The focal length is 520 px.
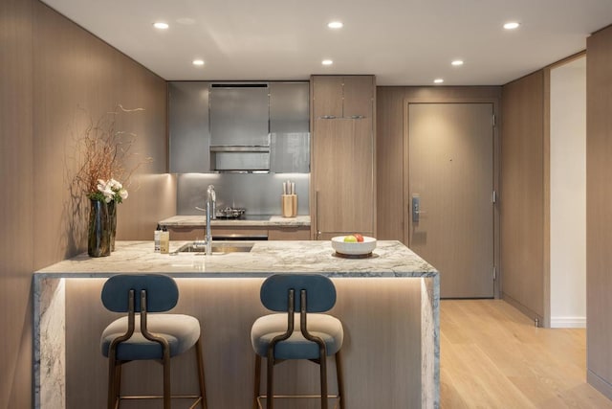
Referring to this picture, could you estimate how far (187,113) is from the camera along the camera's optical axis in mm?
5543

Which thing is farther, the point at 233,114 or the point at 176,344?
the point at 233,114

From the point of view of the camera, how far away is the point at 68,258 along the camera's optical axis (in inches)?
127

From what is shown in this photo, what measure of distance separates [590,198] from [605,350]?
1047mm

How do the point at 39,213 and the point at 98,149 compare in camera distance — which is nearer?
the point at 39,213

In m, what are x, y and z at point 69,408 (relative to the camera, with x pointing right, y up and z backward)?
(-1.36, -1.17, -3.01)

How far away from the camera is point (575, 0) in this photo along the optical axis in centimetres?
304

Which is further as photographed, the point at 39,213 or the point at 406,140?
the point at 406,140

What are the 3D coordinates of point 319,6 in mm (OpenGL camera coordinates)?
(83, 1181, -3123)

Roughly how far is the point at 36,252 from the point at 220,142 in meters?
2.90

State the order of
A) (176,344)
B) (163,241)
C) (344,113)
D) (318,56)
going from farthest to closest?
(344,113) > (318,56) > (163,241) > (176,344)

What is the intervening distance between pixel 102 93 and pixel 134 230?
1.23m

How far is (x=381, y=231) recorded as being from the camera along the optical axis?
5965 millimetres

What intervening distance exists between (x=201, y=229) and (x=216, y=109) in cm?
128

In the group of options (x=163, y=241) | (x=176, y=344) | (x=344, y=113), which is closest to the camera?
(x=176, y=344)

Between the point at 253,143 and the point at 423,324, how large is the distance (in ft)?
10.4

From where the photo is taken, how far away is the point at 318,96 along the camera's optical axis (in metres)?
5.21

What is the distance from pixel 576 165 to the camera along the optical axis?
4914mm

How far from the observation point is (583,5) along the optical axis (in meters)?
3.12

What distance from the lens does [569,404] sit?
337cm

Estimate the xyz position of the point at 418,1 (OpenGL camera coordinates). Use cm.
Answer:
(65, 118, -304)

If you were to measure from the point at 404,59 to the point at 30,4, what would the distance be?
9.57 feet

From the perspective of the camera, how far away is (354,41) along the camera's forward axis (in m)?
3.93
